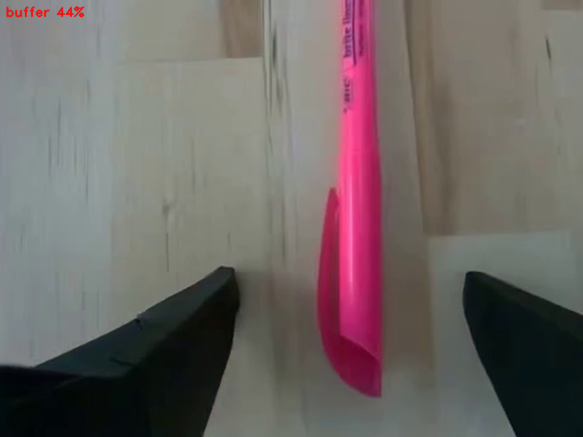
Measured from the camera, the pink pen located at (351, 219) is 0.102 meters away.
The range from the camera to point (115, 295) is 0.112 meters.
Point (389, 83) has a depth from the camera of 0.116 meters.
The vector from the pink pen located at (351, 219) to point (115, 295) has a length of 0.068 meters.
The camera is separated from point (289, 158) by 0.114 meters.
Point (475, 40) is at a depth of 0.116 meters.
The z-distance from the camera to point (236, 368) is 0.108 meters.
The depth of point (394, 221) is 0.111 meters.
